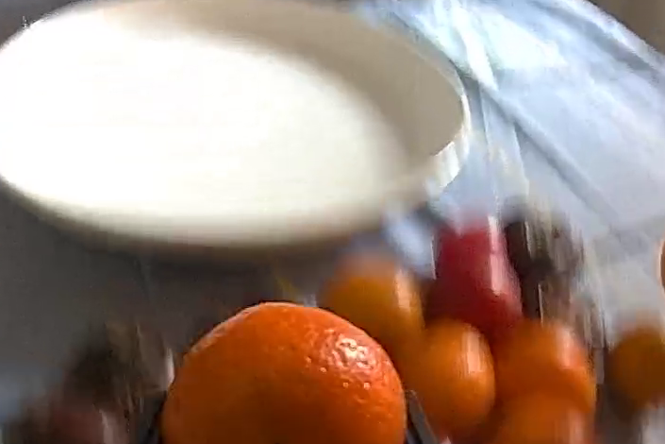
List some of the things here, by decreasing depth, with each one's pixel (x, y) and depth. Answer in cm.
dark purple fruit: [538, 246]; 23.1 cm
red fruit: [476, 284]; 19.3 cm
dark purple fruit: [124, 367]; 16.7 cm

